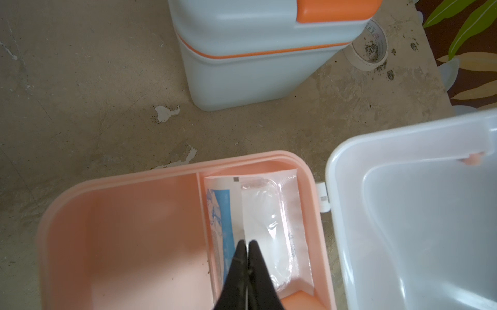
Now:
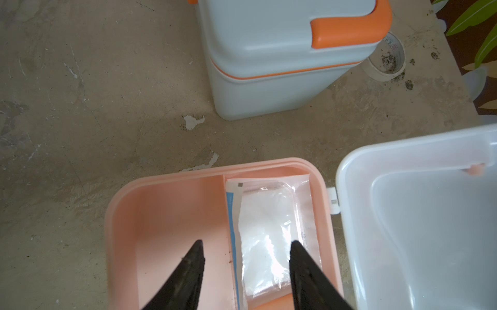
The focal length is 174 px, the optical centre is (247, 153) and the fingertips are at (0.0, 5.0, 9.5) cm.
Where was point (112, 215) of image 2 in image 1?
[49, 226]
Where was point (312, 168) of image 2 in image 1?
[299, 162]
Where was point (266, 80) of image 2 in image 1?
[246, 61]
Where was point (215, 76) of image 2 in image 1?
[186, 56]
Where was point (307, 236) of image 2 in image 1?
[294, 237]
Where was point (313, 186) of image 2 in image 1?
[301, 182]
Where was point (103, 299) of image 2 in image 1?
out of view
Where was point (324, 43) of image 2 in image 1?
[311, 17]
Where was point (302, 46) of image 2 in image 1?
[286, 19]
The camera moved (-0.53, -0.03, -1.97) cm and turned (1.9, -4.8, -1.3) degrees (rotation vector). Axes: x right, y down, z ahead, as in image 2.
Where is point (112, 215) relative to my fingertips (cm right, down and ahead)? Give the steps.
Match in image 1: (49, 226)
Lens distortion: small
Without the rotation = (49, 226) rotated by (-1.9, 4.8, 1.3) degrees = (76, 222)
Parallax in x = 76 − 112 = -36 px
Pixels from centre = 76 − 247 = -171 px
Depth = (focal length × move right − pixels from centre × move ahead) ÷ parallax = (174 × (-0.53) − (-171) × (-1.97)) ÷ (-36) = (-92.22 − 336.87) ÷ (-36) = -429.09 ÷ (-36) = 11.9 cm
Right of the camera ≈ -9.2 cm
Down from the camera ≈ 4.0 cm
From the fingertips = (right, down, depth) − fingertips = (-9.2, 4.0, 11.9) − (0.0, 5.0, 9.5) = (-9.2, -1.0, 2.4) cm
Is that point where the fingertips would close? no
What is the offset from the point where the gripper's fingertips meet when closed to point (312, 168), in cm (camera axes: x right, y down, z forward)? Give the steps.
Match in image 1: (299, 162)
Lens distortion: small
Without the rotation = (299, 162) rotated by (-1.9, 4.8, 1.3) degrees = (315, 170)
Parallax in x = 315 − 312 = 3 px, too small to triangulate
Estimated depth ≈ 13.9 cm
Right of the camera = (x − centre x) × depth ÷ focal length = (312 − 247) × 13.9 ÷ 174 = 5.2 cm
Down from the camera = (y − centre y) × depth ÷ focal length = (168 − 153) × 13.9 ÷ 174 = 1.2 cm
From the fingertips = (right, down, depth) − fingertips = (5.2, 1.2, 13.9) − (0.0, 5.0, 9.5) = (5.2, -3.8, 4.4) cm
Is that point where the fingertips would close? no
